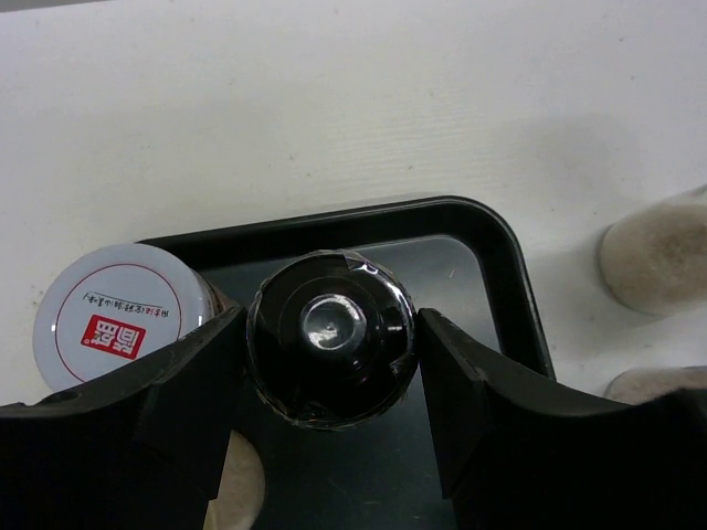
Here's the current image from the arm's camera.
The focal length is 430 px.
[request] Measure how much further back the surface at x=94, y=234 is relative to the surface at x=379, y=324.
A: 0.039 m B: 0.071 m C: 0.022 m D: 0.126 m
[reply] D: 0.126 m
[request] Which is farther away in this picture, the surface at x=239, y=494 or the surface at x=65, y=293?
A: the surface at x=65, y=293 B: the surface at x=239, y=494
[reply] B: the surface at x=239, y=494
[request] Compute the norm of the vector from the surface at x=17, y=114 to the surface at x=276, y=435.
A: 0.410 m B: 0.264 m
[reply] B: 0.264 m
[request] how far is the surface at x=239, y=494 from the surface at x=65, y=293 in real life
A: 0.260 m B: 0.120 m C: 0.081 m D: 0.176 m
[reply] B: 0.120 m
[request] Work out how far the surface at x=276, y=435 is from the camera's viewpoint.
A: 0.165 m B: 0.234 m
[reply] B: 0.234 m
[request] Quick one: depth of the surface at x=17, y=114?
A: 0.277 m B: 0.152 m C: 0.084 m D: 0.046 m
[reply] A: 0.277 m
